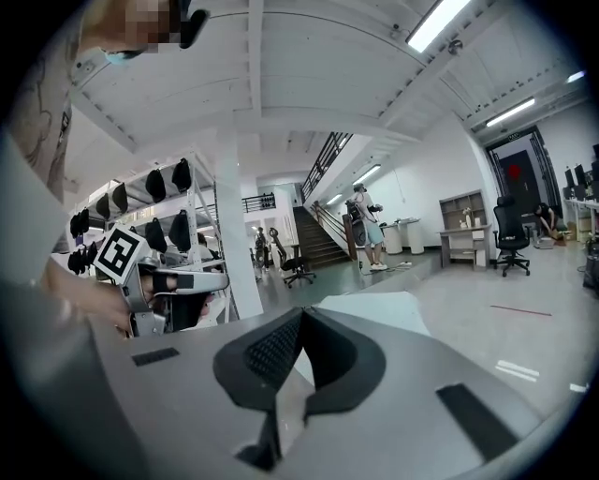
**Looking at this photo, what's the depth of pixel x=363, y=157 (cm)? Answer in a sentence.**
In this image, the depth of pixel x=363, y=157 is roughly 294.9 cm.

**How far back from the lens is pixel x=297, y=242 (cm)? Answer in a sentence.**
Pixel x=297, y=242 sits 348.2 cm from the camera.

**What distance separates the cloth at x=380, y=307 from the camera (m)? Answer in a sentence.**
The distance between the lens and the cloth at x=380, y=307 is 0.637 m.

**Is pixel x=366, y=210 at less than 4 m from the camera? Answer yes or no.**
yes

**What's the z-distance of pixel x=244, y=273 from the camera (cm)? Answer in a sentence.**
From the viewpoint of this photo, pixel x=244, y=273 is 139.6 cm away.

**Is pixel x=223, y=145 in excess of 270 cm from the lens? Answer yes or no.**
no

